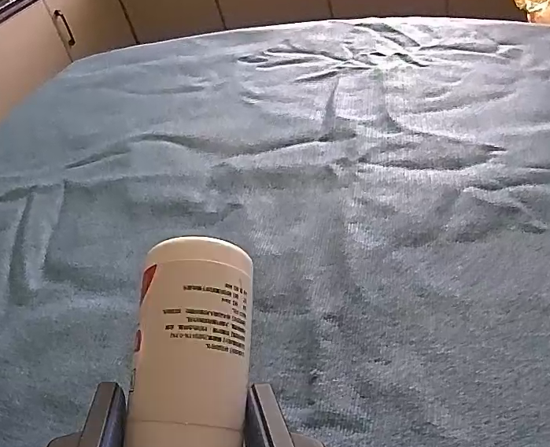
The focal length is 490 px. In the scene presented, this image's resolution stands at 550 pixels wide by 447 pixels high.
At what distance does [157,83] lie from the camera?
0.413m

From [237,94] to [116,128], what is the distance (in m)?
0.098

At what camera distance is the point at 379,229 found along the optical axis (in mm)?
218

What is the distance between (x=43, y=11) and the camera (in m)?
1.209

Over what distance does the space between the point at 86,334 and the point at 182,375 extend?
11.7 cm

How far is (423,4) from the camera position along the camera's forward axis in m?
1.305

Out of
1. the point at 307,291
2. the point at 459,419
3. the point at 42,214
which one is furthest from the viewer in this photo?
the point at 42,214

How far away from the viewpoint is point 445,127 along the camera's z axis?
0.899 feet

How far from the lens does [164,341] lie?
108 millimetres

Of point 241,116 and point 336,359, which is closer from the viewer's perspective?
point 336,359

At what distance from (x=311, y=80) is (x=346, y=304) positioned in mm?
213

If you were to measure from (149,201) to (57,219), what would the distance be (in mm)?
64

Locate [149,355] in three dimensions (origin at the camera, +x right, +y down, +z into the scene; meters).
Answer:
(-0.029, 0.031, 0.107)

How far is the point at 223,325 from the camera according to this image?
11.3 cm

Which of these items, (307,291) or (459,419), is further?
(307,291)

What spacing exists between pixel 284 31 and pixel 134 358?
0.404 m

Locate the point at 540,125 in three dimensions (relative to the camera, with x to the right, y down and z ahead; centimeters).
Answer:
(16.6, -6.2, 26.1)

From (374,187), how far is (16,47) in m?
1.242

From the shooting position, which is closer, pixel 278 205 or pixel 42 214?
pixel 278 205

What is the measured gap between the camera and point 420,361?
16.5cm

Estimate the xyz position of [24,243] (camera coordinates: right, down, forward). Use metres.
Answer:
(-0.151, 0.010, 0.264)

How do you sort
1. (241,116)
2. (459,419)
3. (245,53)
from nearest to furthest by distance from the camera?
1. (459,419)
2. (241,116)
3. (245,53)

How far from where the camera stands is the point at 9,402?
0.175 metres
